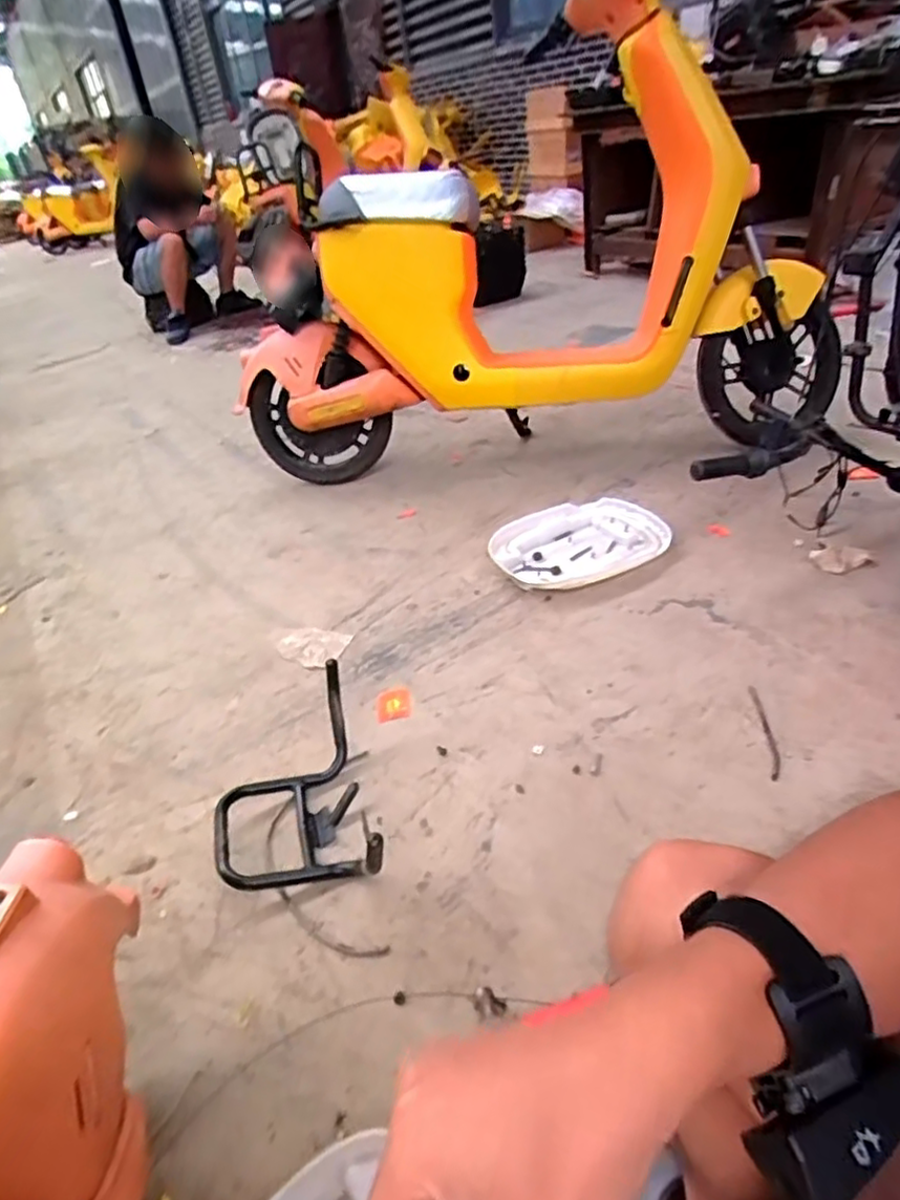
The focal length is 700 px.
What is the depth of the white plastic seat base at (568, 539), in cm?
144.4
